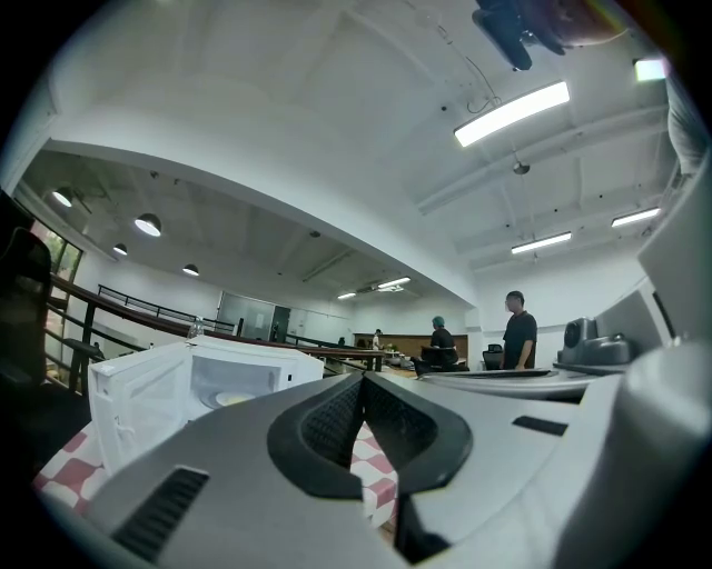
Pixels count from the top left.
Q1. How much more distant from the viewpoint is the spot at pixel x=282, y=312 than the spot at pixel x=346, y=158?
A1. Approx. 351 centimeters

Q2. How far is the spot at pixel x=505, y=242 from me, looking through this camera?
A2. Approx. 294 centimeters

Q3. Identify whichever of the spot at pixel x=304, y=196 and the spot at pixel x=428, y=228 lies farther from the camera.
A3. The spot at pixel x=428, y=228

Q4. Does the spot at pixel x=223, y=307 fall at a range of less than 800 centimeters from the camera? Return a boolean.
A4. True

Q5. From the camera, how far is the spot at pixel x=408, y=319?
A5. Approx. 550 centimeters

